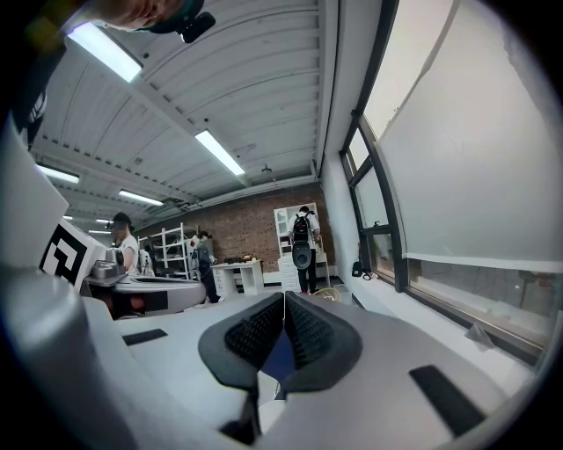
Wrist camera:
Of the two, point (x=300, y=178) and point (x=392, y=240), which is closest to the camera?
point (x=392, y=240)
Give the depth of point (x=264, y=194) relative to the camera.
3.85 metres
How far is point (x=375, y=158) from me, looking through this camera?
1.30 metres
